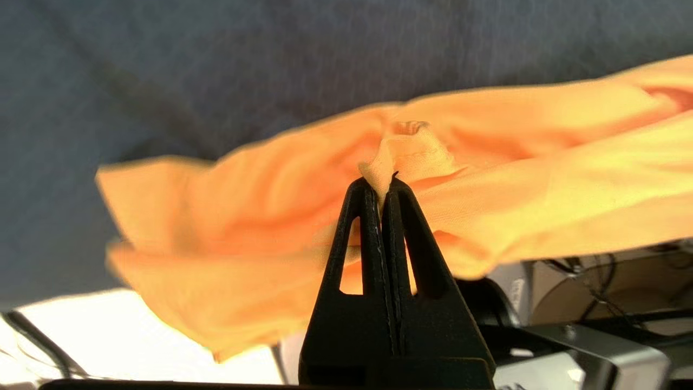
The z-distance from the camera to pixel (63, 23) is 4 inches.
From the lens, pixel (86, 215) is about 6 inches away.
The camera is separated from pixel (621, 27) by 6 inches.
